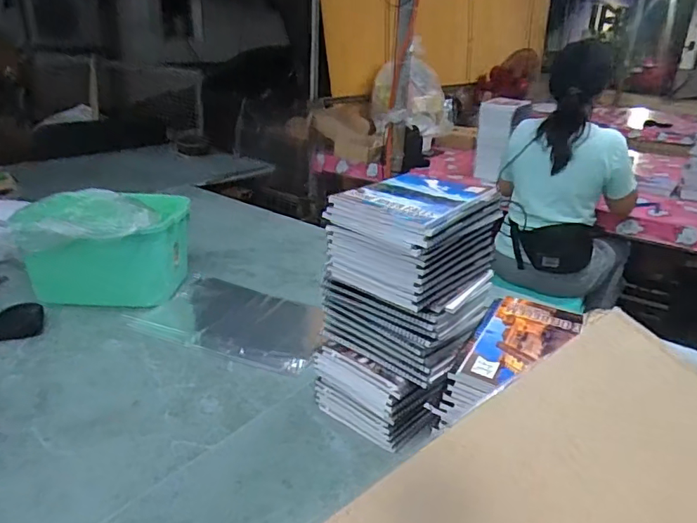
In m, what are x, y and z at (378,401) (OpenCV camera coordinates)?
(0.043, 0.200, 0.737)

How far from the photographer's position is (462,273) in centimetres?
72.2

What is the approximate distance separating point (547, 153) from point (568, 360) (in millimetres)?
1561

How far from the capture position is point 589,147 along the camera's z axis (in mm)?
1697

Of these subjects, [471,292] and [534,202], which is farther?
[534,202]

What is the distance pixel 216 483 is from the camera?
2.297 feet

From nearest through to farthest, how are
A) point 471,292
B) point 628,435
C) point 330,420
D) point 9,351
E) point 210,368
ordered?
point 628,435 → point 471,292 → point 330,420 → point 210,368 → point 9,351

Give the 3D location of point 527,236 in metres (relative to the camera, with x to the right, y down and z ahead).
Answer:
(0.652, -0.091, 1.872)

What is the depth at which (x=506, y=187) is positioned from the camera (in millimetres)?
1962

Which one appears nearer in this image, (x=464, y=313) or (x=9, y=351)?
(x=464, y=313)

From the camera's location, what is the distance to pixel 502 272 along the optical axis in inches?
76.09

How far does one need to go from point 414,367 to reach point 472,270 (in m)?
0.163

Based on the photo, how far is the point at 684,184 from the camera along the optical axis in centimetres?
222.9

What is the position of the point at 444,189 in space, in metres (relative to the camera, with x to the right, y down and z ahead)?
(0.142, -0.106, 0.758)

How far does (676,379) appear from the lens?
0.366m

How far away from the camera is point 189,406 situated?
0.863 m

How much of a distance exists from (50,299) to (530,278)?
60.09 inches

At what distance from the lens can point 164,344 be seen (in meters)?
1.040

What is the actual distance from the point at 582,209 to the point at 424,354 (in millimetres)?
1337

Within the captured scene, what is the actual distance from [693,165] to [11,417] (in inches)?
101.69

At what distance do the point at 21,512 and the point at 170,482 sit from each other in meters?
0.184

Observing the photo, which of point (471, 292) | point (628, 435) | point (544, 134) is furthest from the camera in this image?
point (544, 134)

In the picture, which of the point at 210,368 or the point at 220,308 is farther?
the point at 220,308
